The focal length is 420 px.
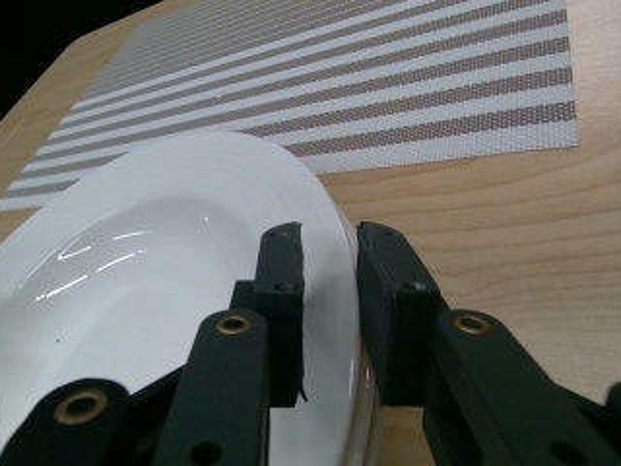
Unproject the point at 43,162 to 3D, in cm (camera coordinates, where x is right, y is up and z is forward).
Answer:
(-25.8, 6.9, 39.6)

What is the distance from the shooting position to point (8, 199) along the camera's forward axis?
1.251 feet

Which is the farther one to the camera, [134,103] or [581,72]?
[134,103]

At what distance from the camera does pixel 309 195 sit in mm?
126

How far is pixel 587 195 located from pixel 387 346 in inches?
4.69

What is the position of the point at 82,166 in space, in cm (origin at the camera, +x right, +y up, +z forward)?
(-19.6, 5.7, 35.3)

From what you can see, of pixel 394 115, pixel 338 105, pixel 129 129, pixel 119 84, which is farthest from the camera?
pixel 119 84

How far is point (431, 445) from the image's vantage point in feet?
0.24

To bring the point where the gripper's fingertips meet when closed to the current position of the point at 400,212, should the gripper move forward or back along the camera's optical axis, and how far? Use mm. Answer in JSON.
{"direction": "forward", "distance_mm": 70}

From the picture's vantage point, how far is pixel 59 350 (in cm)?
19.0

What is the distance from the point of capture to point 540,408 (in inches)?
2.11

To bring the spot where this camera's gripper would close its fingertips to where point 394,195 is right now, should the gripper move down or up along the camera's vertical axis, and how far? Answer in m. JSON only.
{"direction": "up", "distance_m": 0.023}

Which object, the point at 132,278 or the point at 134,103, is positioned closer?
the point at 132,278

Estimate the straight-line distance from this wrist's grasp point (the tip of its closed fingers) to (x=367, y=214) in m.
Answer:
0.08

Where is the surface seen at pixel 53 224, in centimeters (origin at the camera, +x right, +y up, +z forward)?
(-12.8, 0.4, 20.4)

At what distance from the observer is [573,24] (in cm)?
20.5

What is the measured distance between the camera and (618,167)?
0.15 metres

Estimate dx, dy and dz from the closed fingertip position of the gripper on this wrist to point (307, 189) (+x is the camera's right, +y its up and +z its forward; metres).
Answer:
(-0.005, 0.020, 0.016)

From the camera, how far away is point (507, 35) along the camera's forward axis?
220 mm

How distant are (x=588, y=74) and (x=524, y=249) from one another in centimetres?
9.1

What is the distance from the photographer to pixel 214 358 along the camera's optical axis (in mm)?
61

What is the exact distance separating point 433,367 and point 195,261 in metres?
0.13

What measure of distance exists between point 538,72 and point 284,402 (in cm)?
19.1

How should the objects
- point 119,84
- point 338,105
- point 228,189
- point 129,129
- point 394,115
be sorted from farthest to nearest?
point 119,84 → point 129,129 → point 338,105 → point 394,115 → point 228,189

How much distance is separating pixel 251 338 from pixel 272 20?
1.160ft

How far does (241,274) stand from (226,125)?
0.16m
